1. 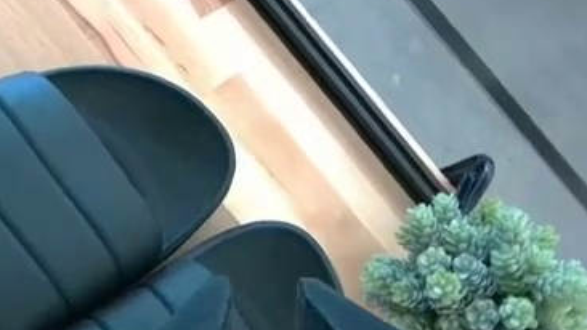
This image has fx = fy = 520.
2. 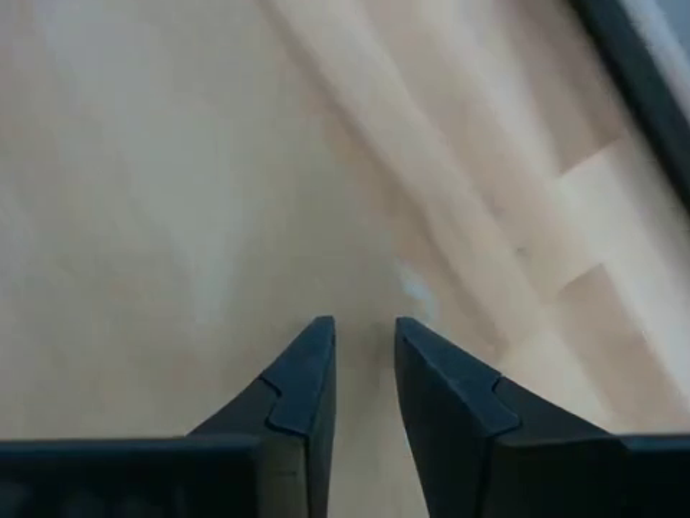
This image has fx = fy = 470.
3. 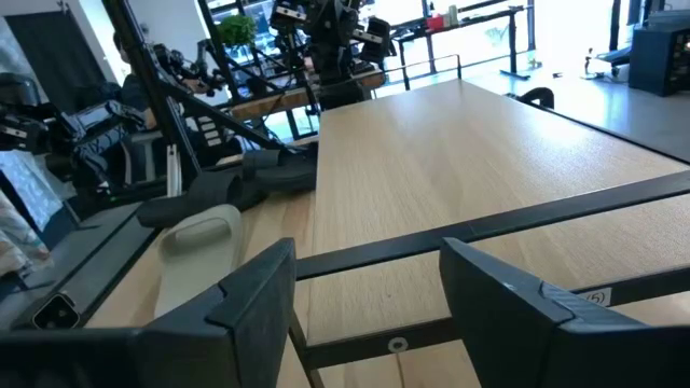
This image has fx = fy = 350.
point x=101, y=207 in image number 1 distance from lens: 0.18 m
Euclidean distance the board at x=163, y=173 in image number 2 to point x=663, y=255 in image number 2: 0.29 m
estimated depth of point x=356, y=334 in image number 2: 0.27 m
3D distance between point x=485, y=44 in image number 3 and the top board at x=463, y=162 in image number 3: 5.03 m
